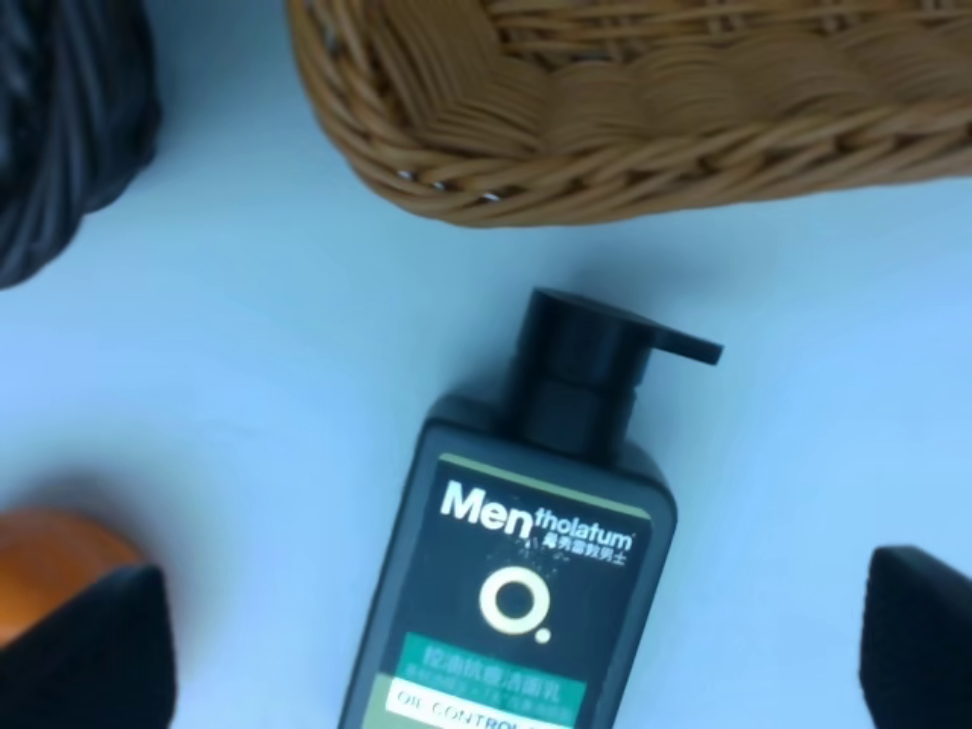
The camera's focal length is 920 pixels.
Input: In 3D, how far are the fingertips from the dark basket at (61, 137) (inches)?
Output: 3.7 inches
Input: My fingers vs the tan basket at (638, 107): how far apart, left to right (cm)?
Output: 3.2 centimetres to the right
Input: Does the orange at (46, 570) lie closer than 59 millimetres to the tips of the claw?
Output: no
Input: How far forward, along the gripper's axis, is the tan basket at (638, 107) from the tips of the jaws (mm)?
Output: 101 millimetres
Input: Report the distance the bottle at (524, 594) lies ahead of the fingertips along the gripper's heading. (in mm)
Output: 77 millimetres
